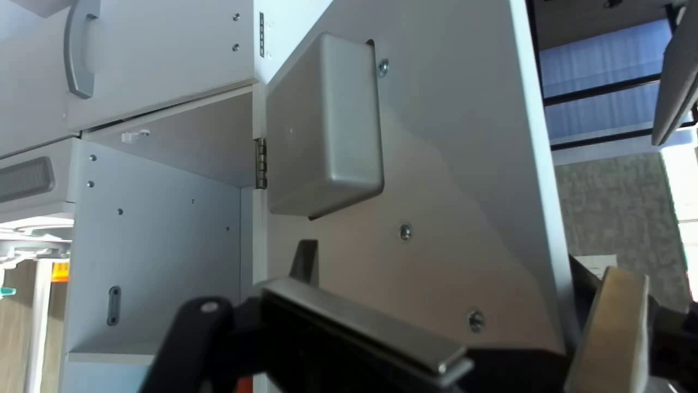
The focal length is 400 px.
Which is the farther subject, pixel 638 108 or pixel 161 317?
pixel 638 108

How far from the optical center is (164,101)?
39.4cm

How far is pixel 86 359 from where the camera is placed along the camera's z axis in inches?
15.88

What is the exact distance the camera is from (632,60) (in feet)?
5.419

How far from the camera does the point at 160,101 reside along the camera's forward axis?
39.6 cm

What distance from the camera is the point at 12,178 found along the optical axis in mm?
483

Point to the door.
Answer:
(425, 158)

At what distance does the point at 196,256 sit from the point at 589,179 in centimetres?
170.7

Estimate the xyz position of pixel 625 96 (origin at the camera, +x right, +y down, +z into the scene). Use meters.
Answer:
(1.140, -0.426, 1.665)

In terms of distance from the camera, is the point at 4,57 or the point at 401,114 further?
the point at 4,57

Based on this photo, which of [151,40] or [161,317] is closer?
[151,40]

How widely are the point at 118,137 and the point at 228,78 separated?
0.579ft

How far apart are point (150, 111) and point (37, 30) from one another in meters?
0.257

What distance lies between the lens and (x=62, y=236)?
22.84 inches

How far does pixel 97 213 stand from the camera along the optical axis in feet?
1.496

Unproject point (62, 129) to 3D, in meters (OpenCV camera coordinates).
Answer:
(-0.331, -0.079, 0.458)

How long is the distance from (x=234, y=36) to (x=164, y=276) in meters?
0.324

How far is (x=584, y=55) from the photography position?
173.5cm
